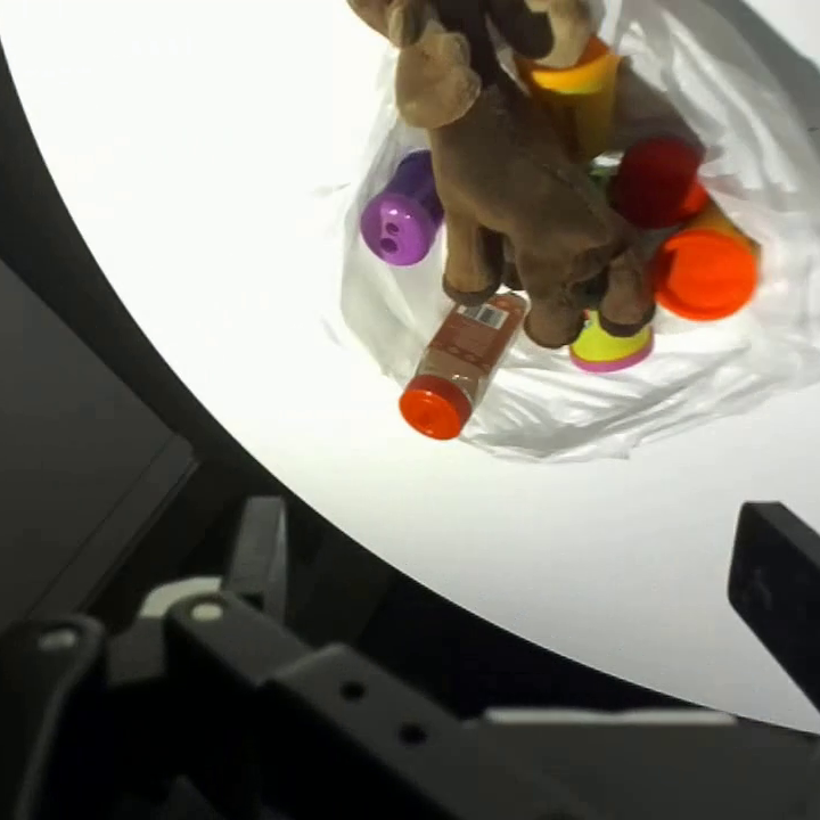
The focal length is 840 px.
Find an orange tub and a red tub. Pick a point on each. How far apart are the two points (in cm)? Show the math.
Orange tub: at (704, 275), depth ~ 41.4 cm
Red tub: at (658, 182), depth ~ 40.4 cm
Difference across the image ~ 5.0 cm
Depth difference = 41.4 - 40.4 = 1.0 cm
Distance = sqrt(difference across the image**2 + depth difference**2) = sqrt(5.0**2 + 1.0**2) = 5.1 cm
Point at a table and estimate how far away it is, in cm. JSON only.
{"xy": [646, 514], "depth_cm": 67.1}
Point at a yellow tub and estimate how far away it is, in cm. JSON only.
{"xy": [581, 103], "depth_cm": 38.6}
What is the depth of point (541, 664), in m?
2.112
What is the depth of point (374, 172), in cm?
48.9
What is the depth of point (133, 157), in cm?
64.4
